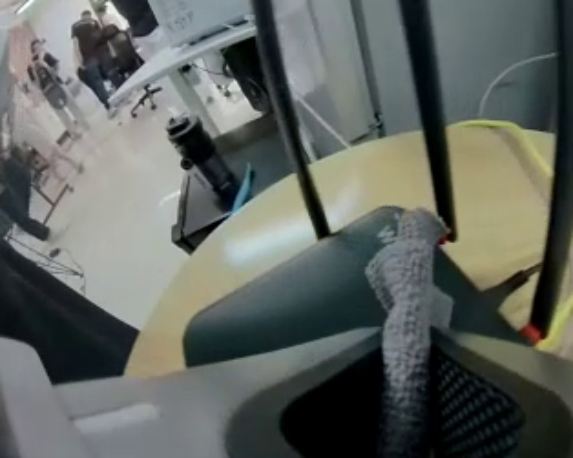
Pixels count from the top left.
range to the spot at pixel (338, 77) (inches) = 11.5
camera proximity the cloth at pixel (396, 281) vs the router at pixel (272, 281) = cloth
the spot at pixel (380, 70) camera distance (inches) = 11.9
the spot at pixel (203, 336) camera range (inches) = 7.3
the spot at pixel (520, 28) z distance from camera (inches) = 10.7
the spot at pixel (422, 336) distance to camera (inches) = 3.3
